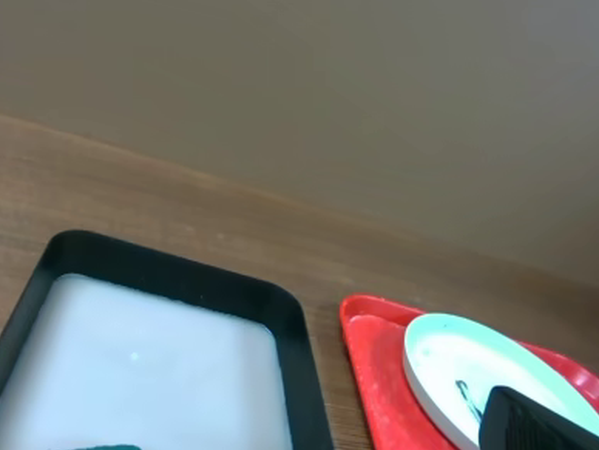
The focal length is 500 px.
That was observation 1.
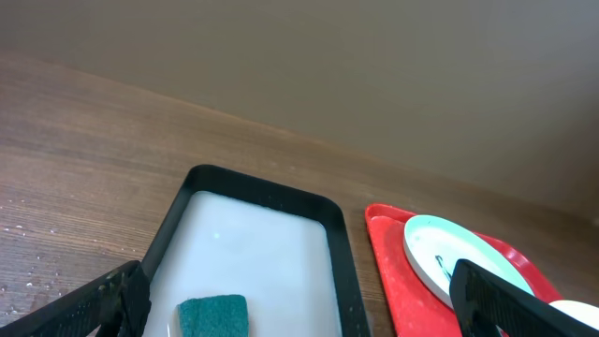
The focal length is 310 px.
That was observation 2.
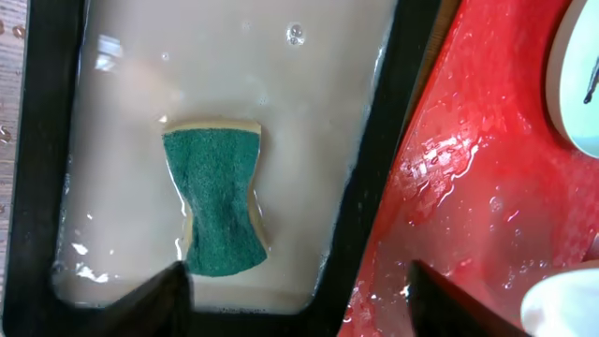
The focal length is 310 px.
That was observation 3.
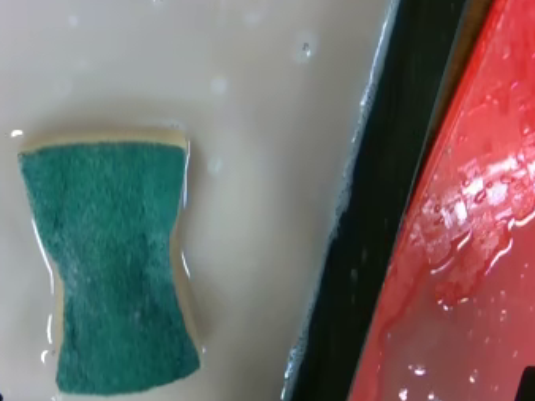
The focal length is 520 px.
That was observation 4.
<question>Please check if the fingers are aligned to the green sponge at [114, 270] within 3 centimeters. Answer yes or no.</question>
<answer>no</answer>
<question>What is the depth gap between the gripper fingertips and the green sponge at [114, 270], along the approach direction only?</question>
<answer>7.8 centimeters</answer>
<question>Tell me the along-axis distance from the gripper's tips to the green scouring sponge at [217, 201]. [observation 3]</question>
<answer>7.8 centimeters</answer>
